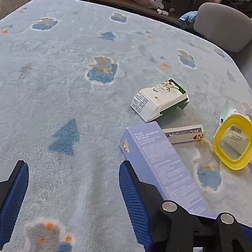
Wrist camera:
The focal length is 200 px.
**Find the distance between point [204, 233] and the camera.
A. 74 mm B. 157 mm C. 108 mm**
A. 74 mm

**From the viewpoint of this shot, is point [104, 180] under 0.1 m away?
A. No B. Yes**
A. No

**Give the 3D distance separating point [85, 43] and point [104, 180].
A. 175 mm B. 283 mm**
B. 283 mm

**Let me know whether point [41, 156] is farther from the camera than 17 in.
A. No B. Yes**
A. No

